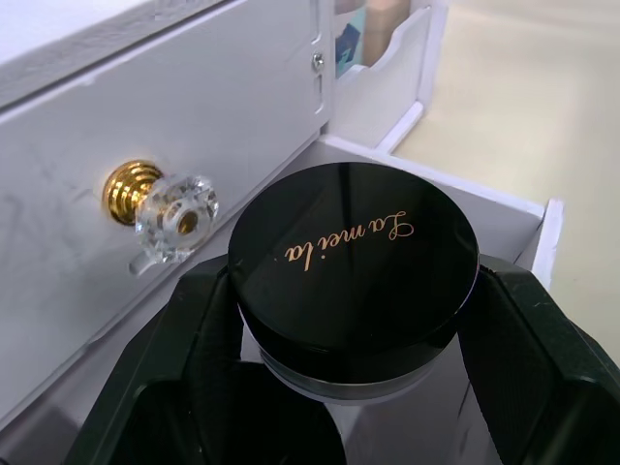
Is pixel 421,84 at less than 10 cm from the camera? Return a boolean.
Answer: false
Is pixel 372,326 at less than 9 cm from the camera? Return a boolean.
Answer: true
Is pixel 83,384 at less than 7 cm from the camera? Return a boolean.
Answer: false
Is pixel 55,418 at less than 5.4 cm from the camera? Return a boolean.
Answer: false
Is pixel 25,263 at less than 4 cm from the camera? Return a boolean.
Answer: false
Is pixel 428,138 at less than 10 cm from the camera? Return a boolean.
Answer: false
